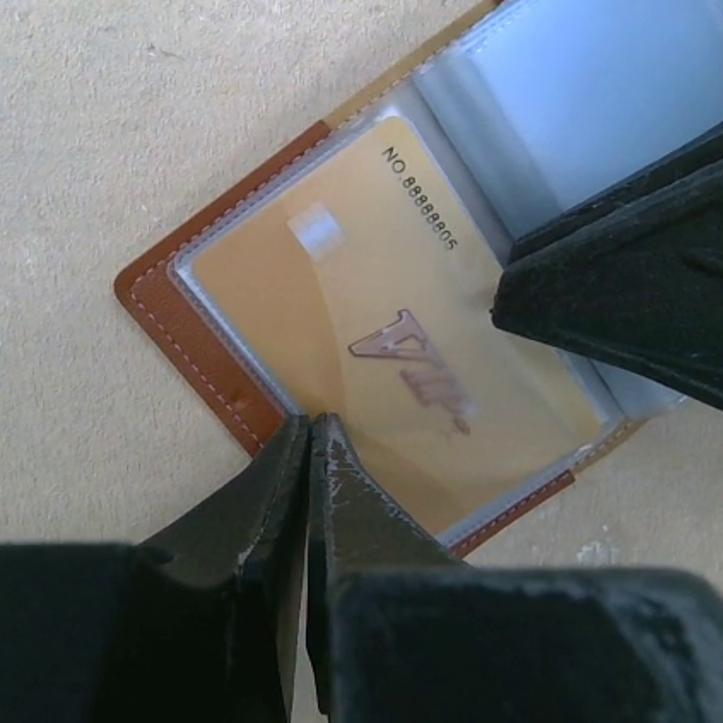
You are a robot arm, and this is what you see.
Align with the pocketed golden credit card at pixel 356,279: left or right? right
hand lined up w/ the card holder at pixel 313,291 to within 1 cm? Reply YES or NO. NO
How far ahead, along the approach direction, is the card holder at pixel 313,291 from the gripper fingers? about 2.3 cm
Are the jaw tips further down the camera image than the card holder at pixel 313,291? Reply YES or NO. YES
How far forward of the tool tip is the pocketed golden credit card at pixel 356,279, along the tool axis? about 2.6 cm
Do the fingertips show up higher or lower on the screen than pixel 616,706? higher
